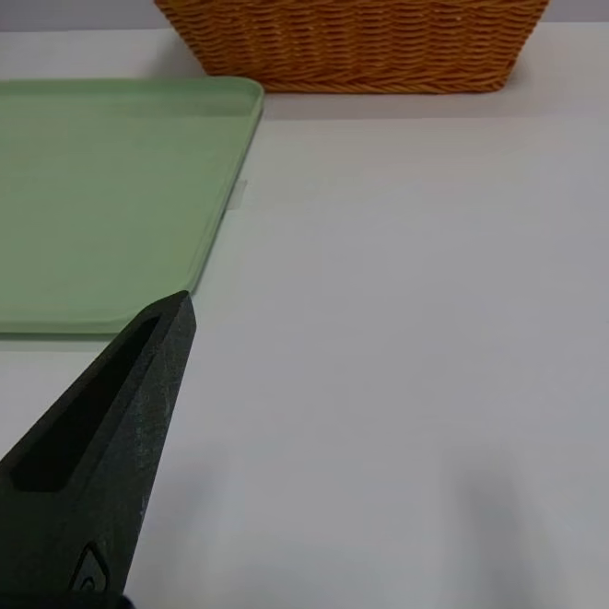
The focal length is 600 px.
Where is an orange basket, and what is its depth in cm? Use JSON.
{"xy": [299, 44], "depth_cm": 41.3}
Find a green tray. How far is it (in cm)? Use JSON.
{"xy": [0, 208], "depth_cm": 34.0}
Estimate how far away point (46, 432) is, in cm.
8.1
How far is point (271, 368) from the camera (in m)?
0.250
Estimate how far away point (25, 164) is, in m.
0.377
